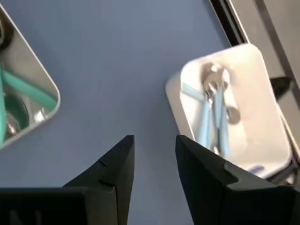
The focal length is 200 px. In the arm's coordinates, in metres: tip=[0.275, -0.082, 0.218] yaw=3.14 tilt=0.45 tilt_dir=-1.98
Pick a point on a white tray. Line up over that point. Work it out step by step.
White tray: pixel (236, 107)
Spot straight below the gripper: (121, 131)
Gap right in the picture ≈ 0.212 m
Gap up in the picture ≈ 0.041 m
Picture right, in the arm's axes = (cos(yaw), sin(yaw)) = (cos(3.14), sin(3.14)) = (-1.000, 0.002)
Picture up, in the arm's axes = (-sin(yaw), cos(yaw)) = (-0.002, -1.000)
Move = gap right · picture right + gap up · picture up = 0.212 · (-1.000, 0.002) + 0.041 · (-0.002, -1.000) = (-0.212, -0.041) m
New position = tip + move = (0.275, -0.082) + (-0.212, -0.041) = (0.063, -0.123) m
Distance to move = √((-0.212)² + (-0.041)²) = 0.216 m
Already lined up (within 0.02 m)? 0.216 ≥ 0.02, so no
